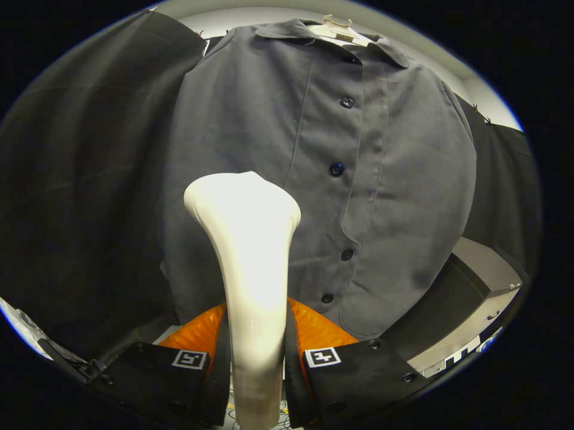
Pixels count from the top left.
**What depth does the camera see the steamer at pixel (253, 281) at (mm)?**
Roughly 105mm

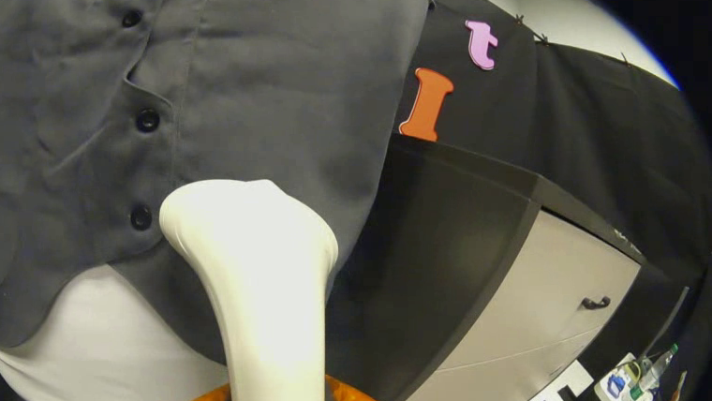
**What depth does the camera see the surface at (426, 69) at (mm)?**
Roughly 1088mm

